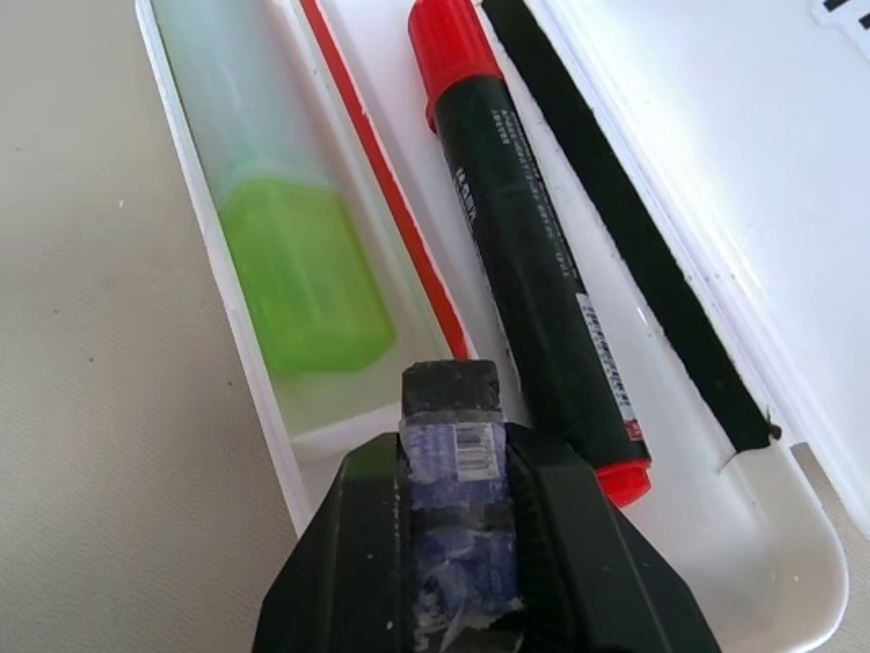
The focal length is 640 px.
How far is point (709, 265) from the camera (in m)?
0.116
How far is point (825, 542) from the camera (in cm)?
10.7
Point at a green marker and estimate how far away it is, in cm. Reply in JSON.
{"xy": [294, 263], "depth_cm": 11.3}
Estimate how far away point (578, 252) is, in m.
0.128
